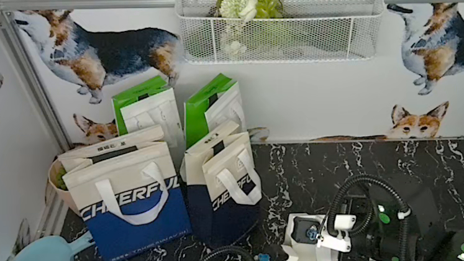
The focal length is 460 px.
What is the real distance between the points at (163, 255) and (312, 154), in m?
0.464
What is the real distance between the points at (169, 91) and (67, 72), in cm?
29.8
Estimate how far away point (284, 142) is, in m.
1.247
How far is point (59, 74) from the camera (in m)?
1.101
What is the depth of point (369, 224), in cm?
62.4
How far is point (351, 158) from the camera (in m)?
1.212
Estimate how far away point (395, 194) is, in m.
0.518
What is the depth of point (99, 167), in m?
0.845
